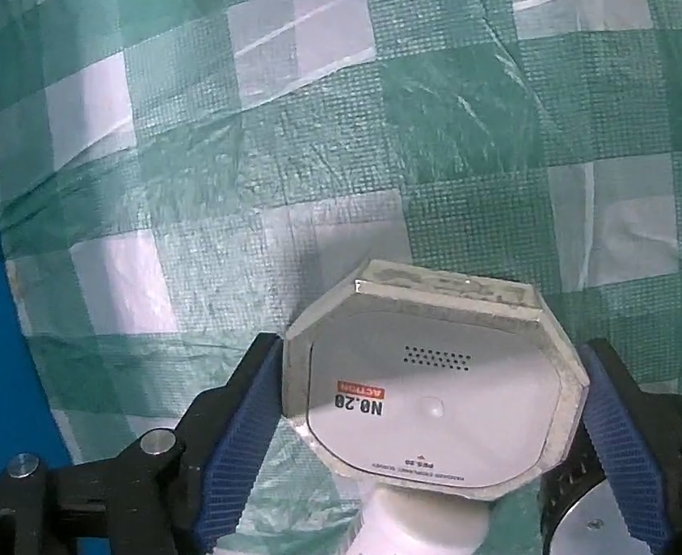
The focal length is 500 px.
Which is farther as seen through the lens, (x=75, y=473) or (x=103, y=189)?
(x=103, y=189)

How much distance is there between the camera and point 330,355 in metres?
0.106

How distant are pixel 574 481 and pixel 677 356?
44 mm

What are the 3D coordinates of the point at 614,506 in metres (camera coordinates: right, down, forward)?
(0.059, 0.055, 0.093)

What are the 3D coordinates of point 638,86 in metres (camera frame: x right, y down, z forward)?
(0.067, -0.042, 0.092)

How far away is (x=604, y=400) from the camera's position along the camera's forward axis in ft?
0.295

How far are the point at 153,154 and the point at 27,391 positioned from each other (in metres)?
0.107

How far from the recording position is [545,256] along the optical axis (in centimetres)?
10.9

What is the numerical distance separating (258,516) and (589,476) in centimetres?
10.8

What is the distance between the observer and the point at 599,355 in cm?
9.7

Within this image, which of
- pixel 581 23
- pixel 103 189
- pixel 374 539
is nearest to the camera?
pixel 581 23

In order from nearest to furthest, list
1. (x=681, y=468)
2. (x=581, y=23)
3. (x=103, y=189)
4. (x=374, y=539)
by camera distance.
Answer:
(x=681, y=468)
(x=581, y=23)
(x=374, y=539)
(x=103, y=189)

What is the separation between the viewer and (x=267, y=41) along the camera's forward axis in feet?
0.363

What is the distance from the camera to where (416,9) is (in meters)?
0.100

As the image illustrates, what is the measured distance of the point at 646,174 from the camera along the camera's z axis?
0.320 ft

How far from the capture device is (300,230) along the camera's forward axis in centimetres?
12.2

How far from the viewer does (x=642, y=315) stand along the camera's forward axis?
4.21 inches

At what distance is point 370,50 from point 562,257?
6.6 cm

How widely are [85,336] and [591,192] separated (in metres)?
0.156

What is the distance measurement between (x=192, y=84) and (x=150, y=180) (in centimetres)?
2.9

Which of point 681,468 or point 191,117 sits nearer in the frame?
point 681,468

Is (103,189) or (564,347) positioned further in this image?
(103,189)

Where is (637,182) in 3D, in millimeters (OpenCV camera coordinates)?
(68, -21, 99)
